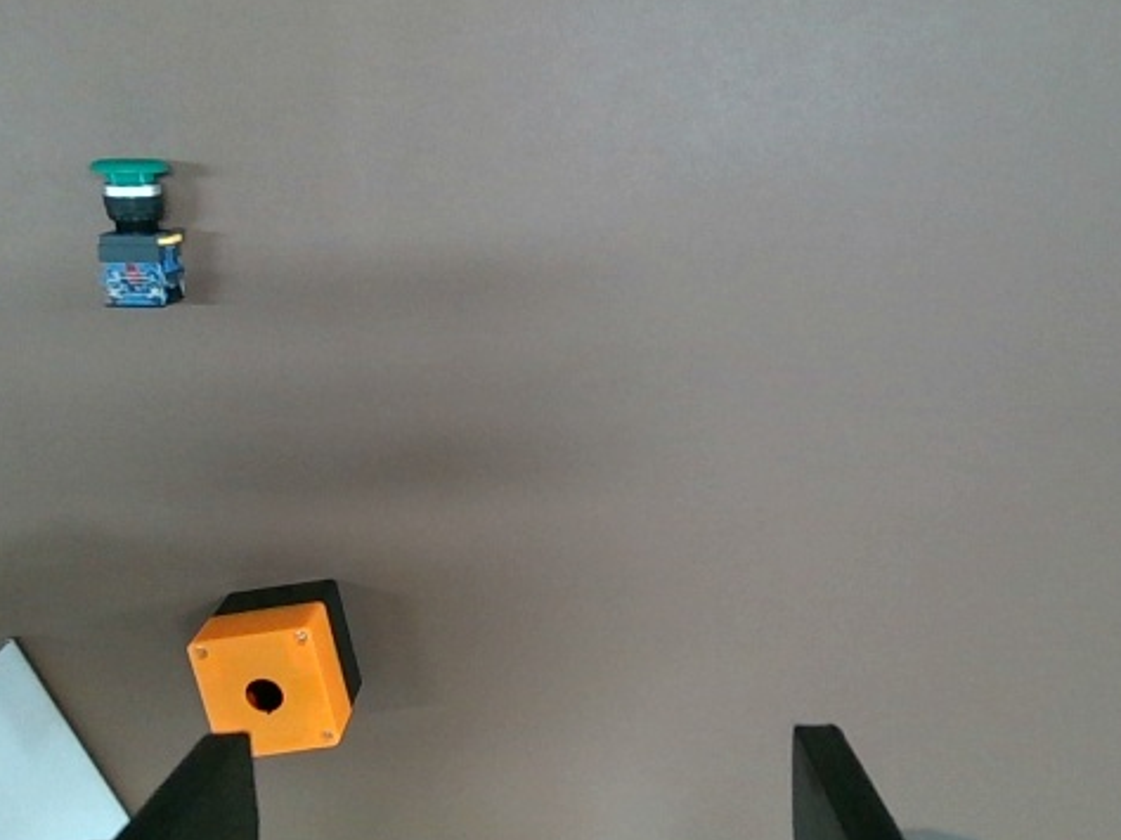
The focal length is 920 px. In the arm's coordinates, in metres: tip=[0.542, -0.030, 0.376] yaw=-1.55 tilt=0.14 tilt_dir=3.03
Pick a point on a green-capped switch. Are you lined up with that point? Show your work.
Green-capped switch: at (133, 230)
Going straight down, the gripper lands at: (570, 351)
Gap right in the picture: about -0.234 m
Gap up in the picture: about 0.074 m
Picture right, in the arm's axes = (cos(yaw), sin(yaw)) = (cos(-1.55), sin(-1.55)) = (0.021, -1.000)
Picture up, in the arm's axes = (-sin(yaw), cos(yaw)) = (1.000, 0.021)
Move = gap right * picture right + gap up * picture up = -0.234 * (0.021, -1.000) + 0.074 * (1.000, 0.021) = (0.069, 0.236) m
Target = tip + move = (0.542, -0.030) + (0.069, 0.236) = (0.611, 0.206) m
Distance to move = sqrt(0.069^2 + 0.236^2) = 0.246 m
Lined up (within 0.02 m)? 0.246 >= 0.02, so no
